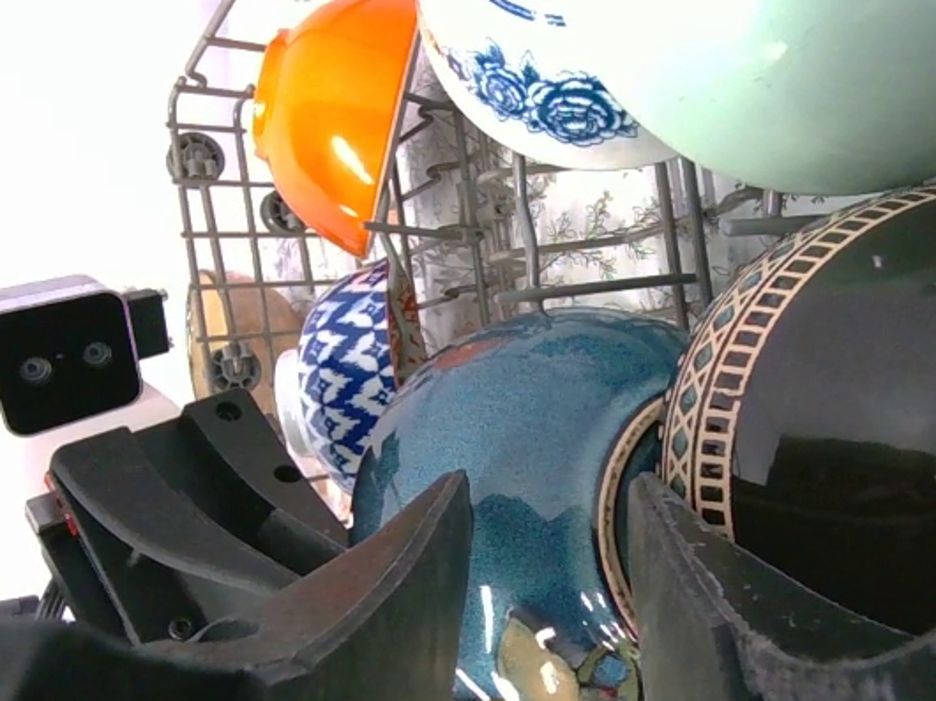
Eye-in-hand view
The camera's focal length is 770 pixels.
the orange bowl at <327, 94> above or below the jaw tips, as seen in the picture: above
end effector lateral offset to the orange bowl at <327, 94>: left: 9 centimetres
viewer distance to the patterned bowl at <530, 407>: 16 centimetres
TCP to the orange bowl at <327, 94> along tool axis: 20 centimetres
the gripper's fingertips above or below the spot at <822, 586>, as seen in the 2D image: above
